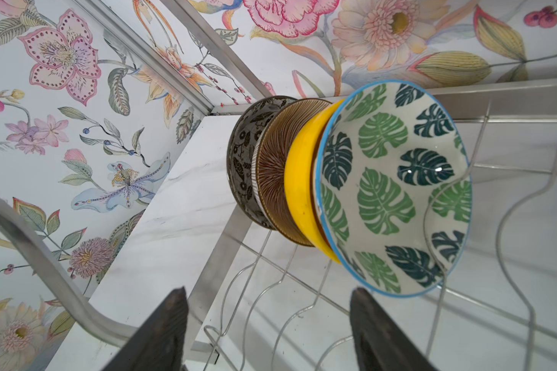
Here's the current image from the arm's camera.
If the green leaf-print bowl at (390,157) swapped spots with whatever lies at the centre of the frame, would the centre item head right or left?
Right.
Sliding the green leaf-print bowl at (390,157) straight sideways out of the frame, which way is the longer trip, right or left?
Left.
